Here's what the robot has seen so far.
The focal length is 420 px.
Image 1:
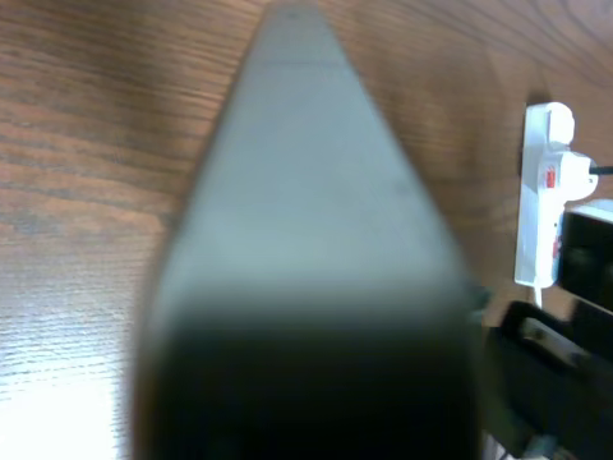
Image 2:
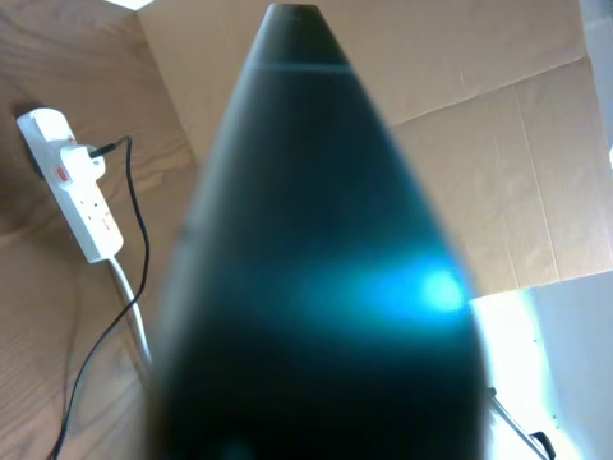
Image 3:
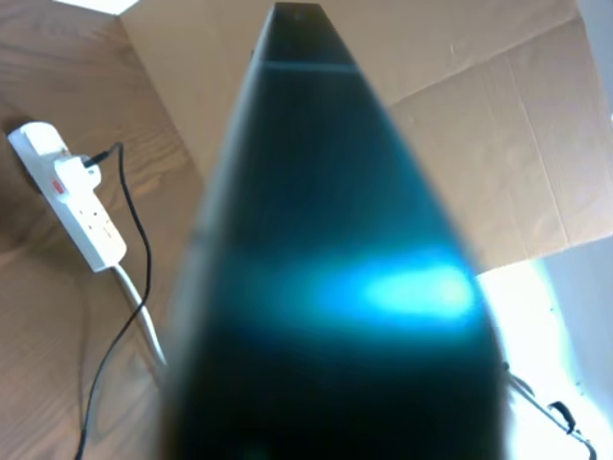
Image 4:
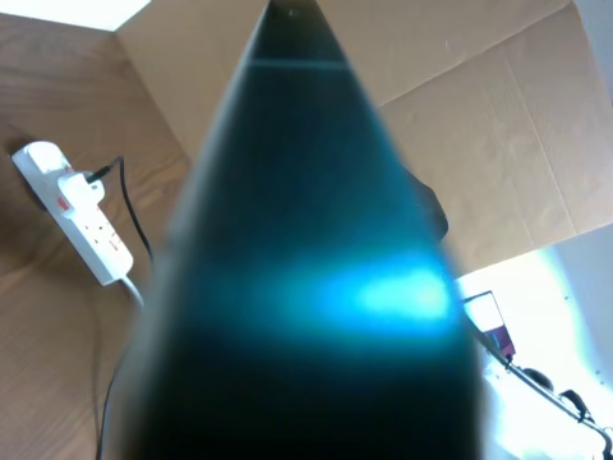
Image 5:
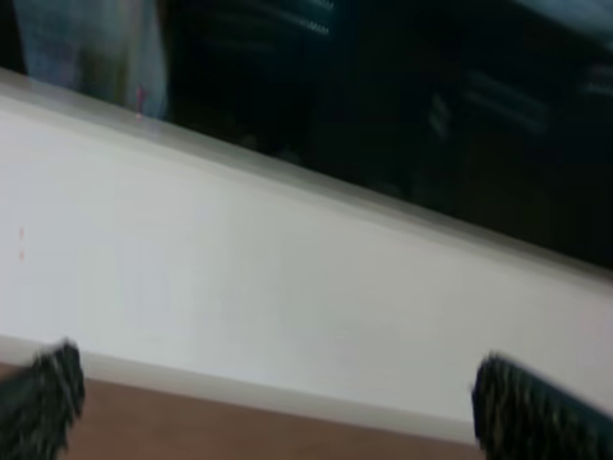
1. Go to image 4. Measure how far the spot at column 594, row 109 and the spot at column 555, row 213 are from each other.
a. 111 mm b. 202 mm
b.
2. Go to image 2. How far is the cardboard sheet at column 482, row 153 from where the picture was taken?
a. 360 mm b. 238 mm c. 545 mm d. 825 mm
d.
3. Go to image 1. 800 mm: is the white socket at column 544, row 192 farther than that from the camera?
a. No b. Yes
a.
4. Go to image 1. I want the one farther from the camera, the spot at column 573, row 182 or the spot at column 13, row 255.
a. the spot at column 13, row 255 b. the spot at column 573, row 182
b.
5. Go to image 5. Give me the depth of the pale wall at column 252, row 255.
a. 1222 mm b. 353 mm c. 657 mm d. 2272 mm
c.
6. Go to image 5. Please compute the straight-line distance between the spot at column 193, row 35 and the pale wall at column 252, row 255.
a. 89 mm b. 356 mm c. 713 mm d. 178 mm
b.
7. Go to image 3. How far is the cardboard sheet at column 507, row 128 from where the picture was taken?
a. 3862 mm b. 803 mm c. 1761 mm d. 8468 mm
b.
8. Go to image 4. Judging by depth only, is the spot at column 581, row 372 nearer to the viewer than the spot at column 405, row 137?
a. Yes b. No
b.
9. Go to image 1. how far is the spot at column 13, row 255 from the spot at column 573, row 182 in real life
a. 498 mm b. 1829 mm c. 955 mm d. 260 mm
a.
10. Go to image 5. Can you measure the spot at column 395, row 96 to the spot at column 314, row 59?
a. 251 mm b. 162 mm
b.
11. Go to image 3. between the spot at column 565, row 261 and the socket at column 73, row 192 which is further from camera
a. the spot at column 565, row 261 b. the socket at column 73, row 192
a.
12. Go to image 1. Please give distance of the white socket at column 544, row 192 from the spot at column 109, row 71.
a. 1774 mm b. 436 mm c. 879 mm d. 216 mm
b.
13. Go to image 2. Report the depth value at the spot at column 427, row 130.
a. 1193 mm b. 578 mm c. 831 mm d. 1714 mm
c.
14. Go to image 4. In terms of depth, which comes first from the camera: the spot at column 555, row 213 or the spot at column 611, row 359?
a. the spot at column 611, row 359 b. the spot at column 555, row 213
b.
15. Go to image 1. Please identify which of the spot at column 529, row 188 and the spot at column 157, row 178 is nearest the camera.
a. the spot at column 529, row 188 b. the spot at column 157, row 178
b.
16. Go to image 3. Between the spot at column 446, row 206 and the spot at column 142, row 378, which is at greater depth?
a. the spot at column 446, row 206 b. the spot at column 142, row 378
a.
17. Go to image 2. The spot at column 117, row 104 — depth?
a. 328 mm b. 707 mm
b.
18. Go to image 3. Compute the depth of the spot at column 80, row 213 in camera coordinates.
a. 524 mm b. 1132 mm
a.
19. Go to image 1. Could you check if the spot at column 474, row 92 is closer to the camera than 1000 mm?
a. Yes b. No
a.
